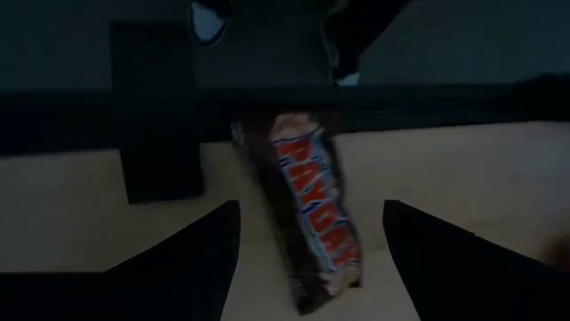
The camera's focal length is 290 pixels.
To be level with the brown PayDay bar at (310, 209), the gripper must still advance 0.9 cm.
